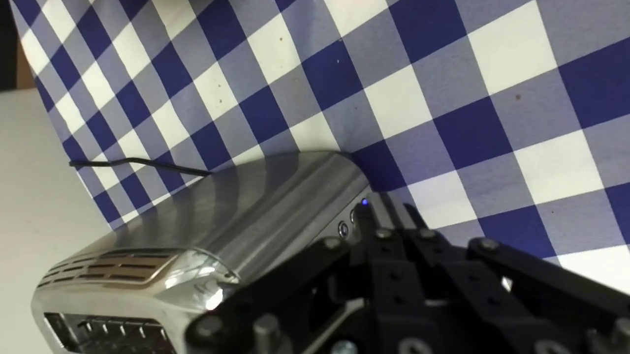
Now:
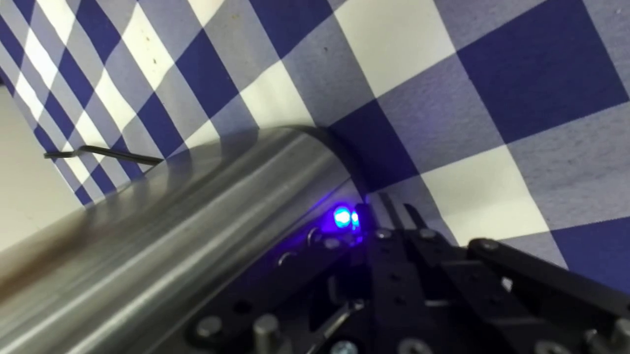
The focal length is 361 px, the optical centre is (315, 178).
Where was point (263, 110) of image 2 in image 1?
[305, 140]
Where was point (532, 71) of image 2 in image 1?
[470, 132]
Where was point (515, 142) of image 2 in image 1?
[461, 168]
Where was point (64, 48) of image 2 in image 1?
[129, 81]
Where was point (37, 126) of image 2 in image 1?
[70, 137]
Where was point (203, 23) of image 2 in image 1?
[269, 82]
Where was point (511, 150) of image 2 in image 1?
[458, 173]
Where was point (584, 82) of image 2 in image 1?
[494, 140]
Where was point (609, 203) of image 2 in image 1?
[506, 201]
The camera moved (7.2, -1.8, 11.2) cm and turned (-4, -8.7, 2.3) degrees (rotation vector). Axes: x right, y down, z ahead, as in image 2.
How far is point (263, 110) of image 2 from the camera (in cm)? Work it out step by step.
Same point in image 1: (305, 140)
Lens distortion: small
With the camera's turn undone = (305, 140) rotated by (4, 8.7, -2.3) degrees = (358, 113)
Parallax in x = 358 - 263 = 95 px
Pixels from centre = 358 - 315 = 43 px
Depth = (focal length * move right - pixels from centre * move ahead) / parallax = (361 * 7.2 - 43 * 11.2) / 95 = (2599.2 - 481.6) / 95 = 2117.6 / 95 = 22.3 cm
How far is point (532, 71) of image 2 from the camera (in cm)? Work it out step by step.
Same point in image 1: (470, 132)
Lens distortion: small
With the camera's turn undone = (470, 132) rotated by (4, 8.7, -2.3) degrees = (540, 93)
Parallax in y = 93 - 71 = 22 px
Pixels from centre = 93 - 178 = -85 px
Depth = (focal length * move down - pixels from centre * move ahead) / parallax = (361 * (-1.8) - (-85) * 11.2) / 22 = (-649.8 - (-952)) / 22 = 302.2 / 22 = 13.7 cm
